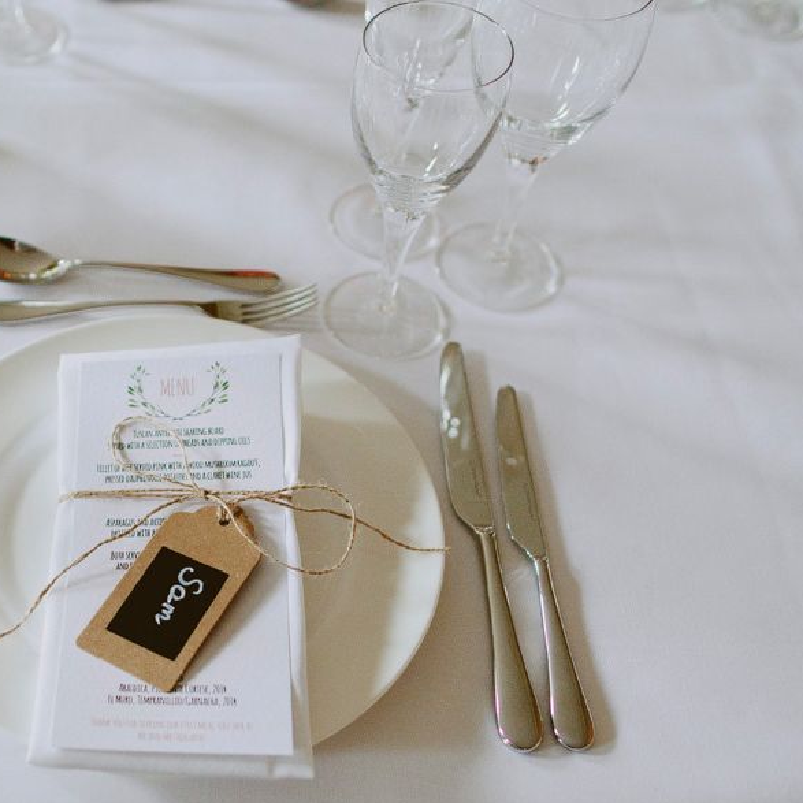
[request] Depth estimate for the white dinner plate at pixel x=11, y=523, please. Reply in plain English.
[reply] The camera's distance to the white dinner plate at pixel x=11, y=523 comes out to 26.2 inches.
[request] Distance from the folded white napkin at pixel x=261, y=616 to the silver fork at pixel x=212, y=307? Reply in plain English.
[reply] A straight line from the silver fork at pixel x=212, y=307 to the folded white napkin at pixel x=261, y=616 would be 8.5 inches long.
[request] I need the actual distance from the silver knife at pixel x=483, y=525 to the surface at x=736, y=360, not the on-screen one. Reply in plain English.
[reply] The Euclidean distance from the silver knife at pixel x=483, y=525 to the surface at x=736, y=360 measures 8.4 inches.
